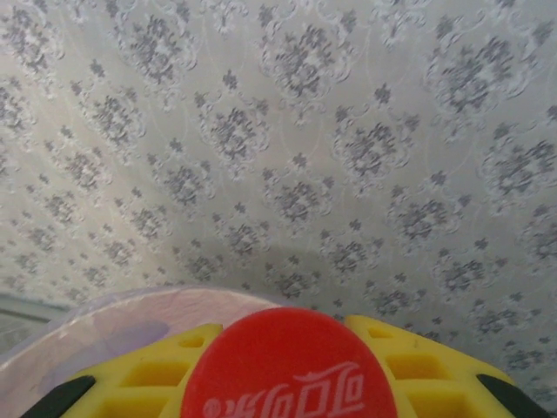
How much distance lies between the spot at 399,57 and the spot at 385,401, point to point? (Unit: centimetres)
around 22.9cm
Which has the larger distance to the camera, the spot at 292,198 or the spot at 399,57?
the spot at 292,198
Let me check the distance from the spot at 292,198 to the spot at 526,69. (Unit: centimetres)
around 19.9cm
Report the depth value at the spot at 97,137. (Unit: centimetres)
around 32.7cm
what depth is the spot at 385,401 at
(Unit: centimetres)
around 5.6cm
Please estimate how far the spot at 7,167 lies from the spot at 239,296. (Unit: centimetres)
around 33.5cm
